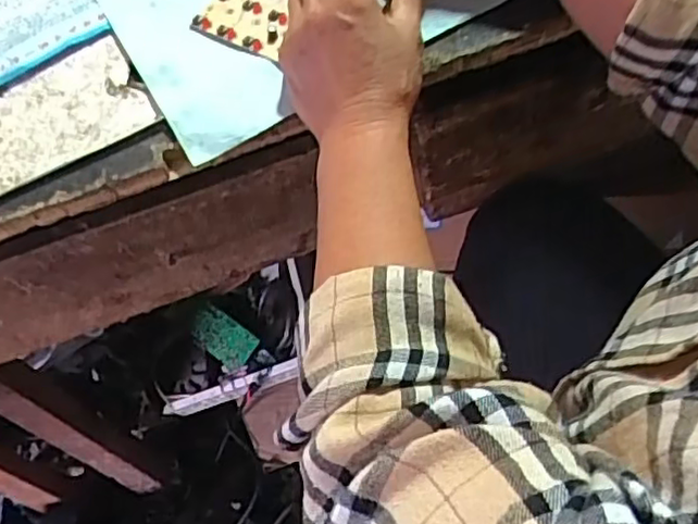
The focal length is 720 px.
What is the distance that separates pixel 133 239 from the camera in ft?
1.814

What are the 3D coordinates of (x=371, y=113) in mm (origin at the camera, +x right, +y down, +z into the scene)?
(13, -88, 429)

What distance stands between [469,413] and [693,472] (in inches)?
3.95

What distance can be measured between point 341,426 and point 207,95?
0.260 m

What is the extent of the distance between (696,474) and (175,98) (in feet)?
1.252

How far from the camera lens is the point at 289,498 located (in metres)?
1.116

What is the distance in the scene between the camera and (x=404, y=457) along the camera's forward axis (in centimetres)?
27.2

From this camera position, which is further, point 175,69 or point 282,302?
point 282,302

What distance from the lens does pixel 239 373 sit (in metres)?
0.945

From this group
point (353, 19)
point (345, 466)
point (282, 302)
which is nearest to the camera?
point (345, 466)

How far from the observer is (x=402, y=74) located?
0.434 m

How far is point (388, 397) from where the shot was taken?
1.061 ft

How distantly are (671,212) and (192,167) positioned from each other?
1.675 feet

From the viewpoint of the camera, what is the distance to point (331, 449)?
303 millimetres

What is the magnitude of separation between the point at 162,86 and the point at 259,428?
2.089 ft

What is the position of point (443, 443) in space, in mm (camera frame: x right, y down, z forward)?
(35, 67, 268)

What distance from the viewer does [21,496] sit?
3.071 ft

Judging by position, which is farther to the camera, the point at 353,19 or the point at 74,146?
the point at 74,146

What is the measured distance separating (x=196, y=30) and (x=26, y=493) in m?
0.702

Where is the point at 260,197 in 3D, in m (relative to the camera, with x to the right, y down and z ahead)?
(-0.069, -0.051, 0.563)

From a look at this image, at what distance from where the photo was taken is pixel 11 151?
478 millimetres

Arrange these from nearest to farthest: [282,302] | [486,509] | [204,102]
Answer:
[486,509]
[204,102]
[282,302]

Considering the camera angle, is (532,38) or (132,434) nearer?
(532,38)
